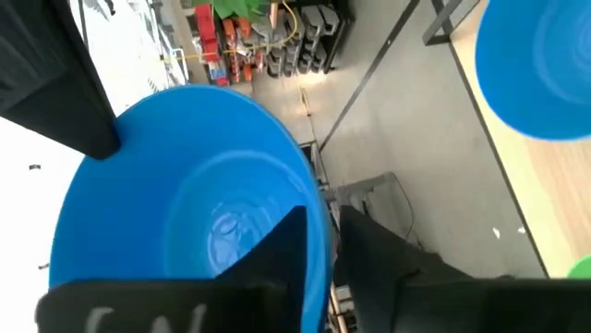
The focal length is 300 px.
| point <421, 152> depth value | 84.8 in |
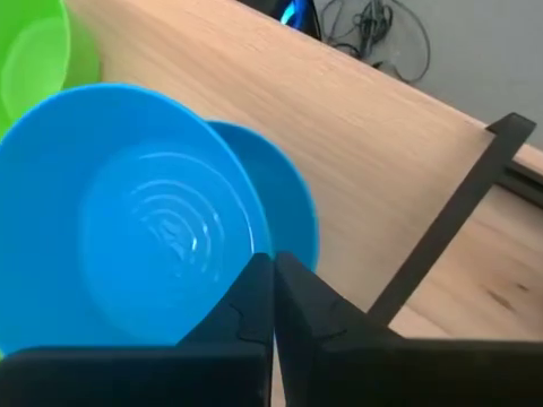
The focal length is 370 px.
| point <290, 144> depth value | 9.0 in |
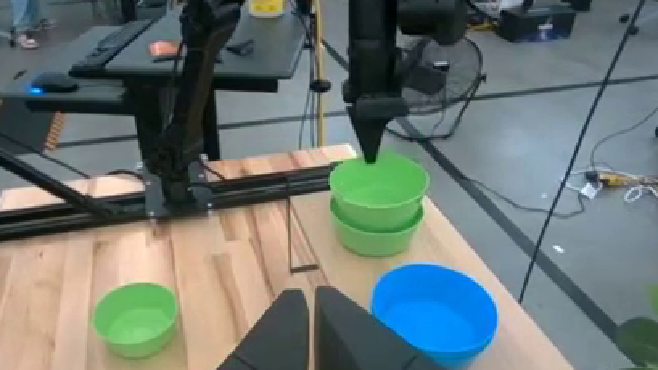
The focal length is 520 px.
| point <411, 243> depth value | 27.1 in |
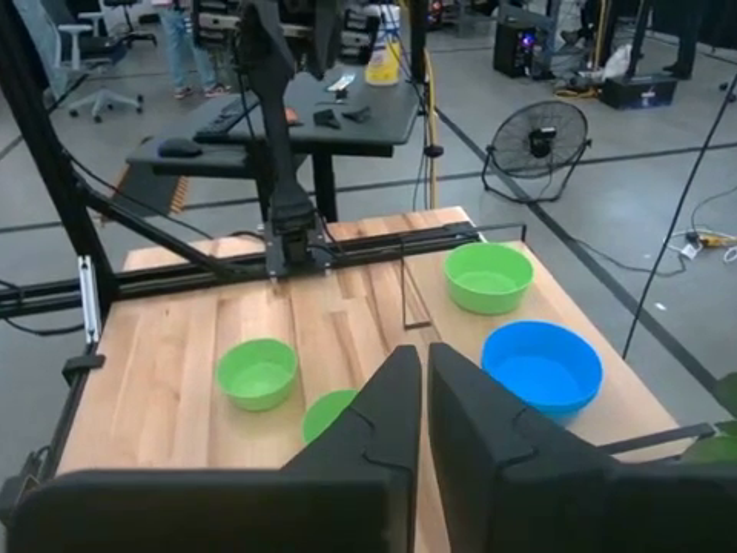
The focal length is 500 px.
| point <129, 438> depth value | 27.0 in |
